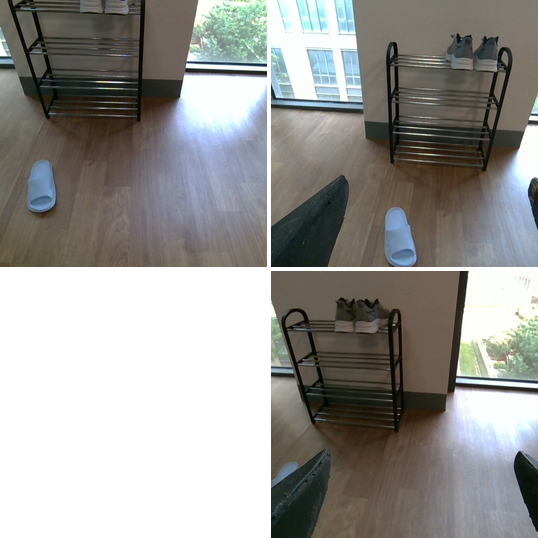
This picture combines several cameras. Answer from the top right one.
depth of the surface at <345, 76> 1.66 m
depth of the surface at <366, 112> 1.24 m
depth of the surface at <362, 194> 0.95 m
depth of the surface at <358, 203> 0.91 m
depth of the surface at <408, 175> 1.04 m
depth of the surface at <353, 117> 1.55 m
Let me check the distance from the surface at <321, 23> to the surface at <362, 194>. 1.18 m
